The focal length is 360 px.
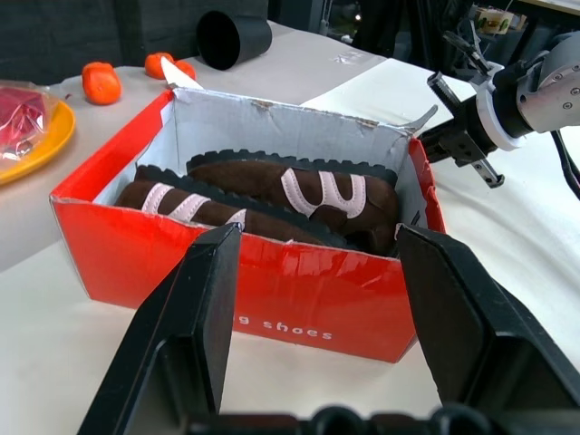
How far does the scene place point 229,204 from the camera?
209 mm

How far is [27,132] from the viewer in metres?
0.297

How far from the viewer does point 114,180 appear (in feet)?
0.666

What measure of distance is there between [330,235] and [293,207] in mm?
33

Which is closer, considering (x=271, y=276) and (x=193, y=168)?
(x=271, y=276)

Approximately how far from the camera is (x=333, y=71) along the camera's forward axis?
0.580 m

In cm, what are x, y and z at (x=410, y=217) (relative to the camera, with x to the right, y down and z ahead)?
(7.5, -0.1, 22.8)

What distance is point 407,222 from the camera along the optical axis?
0.229m

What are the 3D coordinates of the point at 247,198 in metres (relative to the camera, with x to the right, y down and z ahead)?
(-0.026, -0.012, 0.215)

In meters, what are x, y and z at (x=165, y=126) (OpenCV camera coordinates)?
(-0.090, -0.067, 0.256)

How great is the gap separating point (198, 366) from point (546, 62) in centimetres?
30.2

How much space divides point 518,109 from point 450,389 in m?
0.265

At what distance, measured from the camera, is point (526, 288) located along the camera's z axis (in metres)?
0.267

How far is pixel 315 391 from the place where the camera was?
18.4cm

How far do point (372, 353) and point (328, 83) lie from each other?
0.435 metres

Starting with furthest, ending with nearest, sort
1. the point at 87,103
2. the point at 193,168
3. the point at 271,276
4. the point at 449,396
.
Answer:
the point at 87,103 > the point at 193,168 > the point at 271,276 > the point at 449,396

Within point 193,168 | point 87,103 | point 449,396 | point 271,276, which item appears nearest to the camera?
point 449,396

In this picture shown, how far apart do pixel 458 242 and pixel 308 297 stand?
0.106 meters

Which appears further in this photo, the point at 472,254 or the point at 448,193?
the point at 448,193

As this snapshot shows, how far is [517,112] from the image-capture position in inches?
10.47

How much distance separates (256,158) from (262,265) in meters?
0.098

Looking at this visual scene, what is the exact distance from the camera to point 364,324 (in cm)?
18.3

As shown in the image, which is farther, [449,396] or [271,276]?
[271,276]
